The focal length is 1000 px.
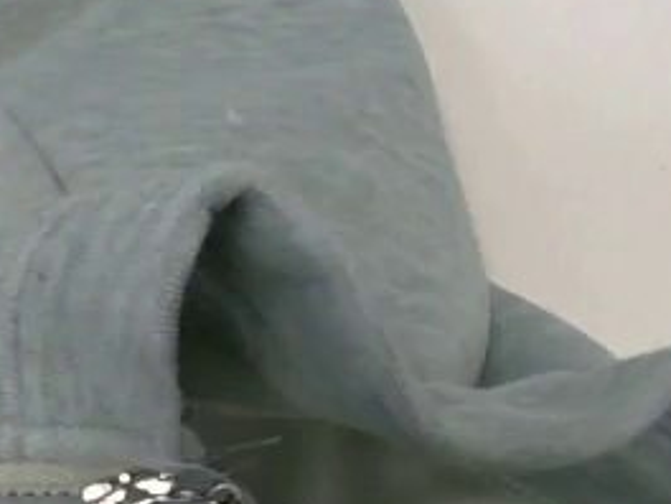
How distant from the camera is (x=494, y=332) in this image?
11.88 inches

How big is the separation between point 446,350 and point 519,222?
0.10 meters

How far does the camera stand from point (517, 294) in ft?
1.06

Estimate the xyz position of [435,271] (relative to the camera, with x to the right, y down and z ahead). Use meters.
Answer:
(0.028, 0.006, 0.287)

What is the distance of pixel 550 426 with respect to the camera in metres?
0.24

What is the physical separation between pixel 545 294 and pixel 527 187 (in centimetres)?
4.1

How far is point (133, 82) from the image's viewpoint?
0.32 m

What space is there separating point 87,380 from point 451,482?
181 millimetres

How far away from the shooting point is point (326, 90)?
0.32 m

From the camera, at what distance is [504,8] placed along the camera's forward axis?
1.286 ft

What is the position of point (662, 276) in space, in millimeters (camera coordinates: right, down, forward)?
(106, 9, 334)

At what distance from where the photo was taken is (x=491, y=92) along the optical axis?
37.9 cm

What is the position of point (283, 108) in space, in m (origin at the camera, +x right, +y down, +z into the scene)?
(-0.016, -0.042, 0.309)

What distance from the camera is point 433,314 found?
277 mm

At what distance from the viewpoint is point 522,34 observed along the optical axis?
0.39 meters
